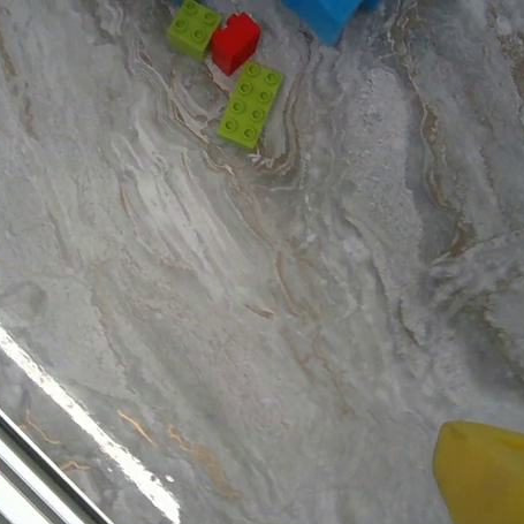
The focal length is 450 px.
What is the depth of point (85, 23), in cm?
35.6
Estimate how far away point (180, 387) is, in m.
0.350
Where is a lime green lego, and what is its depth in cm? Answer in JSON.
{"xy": [190, 31], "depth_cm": 33.9}
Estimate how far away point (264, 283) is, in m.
0.356
